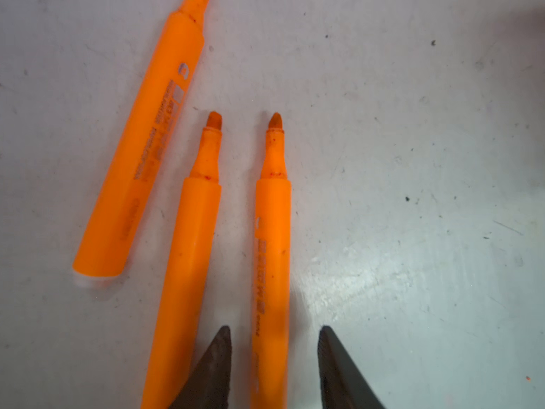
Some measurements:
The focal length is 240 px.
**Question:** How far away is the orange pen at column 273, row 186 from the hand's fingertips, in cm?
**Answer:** 5.8

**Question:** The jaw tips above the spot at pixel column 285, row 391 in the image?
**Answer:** yes

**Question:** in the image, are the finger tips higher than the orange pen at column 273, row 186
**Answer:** no

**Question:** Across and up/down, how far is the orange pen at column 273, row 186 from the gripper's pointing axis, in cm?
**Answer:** right: 0.1, then up: 5.3

